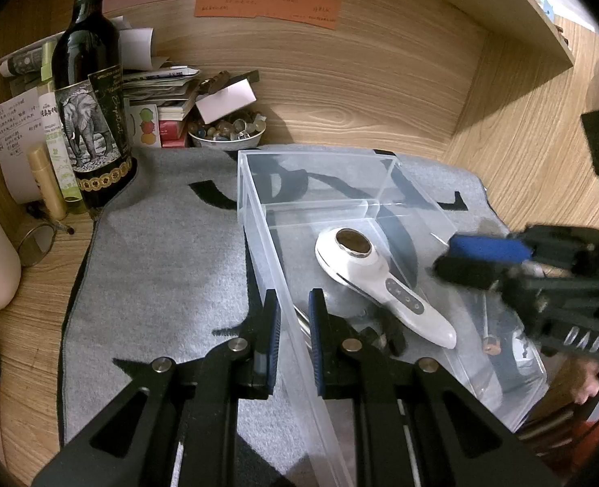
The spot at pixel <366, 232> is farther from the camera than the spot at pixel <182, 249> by 5.8 cm.
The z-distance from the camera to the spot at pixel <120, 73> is 13.7 cm.
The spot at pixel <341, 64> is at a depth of 31.6 cm.
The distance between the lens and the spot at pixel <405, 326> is 18.1 cm.
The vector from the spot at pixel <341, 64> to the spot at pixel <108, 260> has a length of 40.7 cm.
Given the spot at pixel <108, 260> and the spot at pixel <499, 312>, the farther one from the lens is the spot at pixel <499, 312>.
